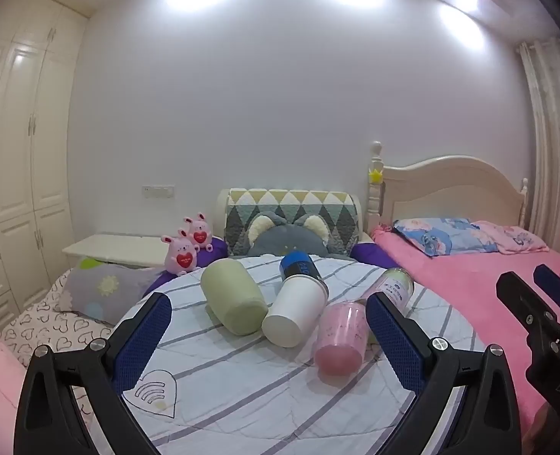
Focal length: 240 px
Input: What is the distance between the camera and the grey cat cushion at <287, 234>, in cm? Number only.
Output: 100.4
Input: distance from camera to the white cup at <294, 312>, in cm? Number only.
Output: 26.5
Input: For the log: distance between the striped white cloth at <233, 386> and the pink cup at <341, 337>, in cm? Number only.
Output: 12.4
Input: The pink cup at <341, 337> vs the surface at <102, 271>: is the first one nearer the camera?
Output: yes
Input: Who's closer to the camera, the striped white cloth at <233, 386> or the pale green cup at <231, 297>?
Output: striped white cloth
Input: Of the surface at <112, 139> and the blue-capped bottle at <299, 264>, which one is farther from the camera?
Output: surface at <112, 139>
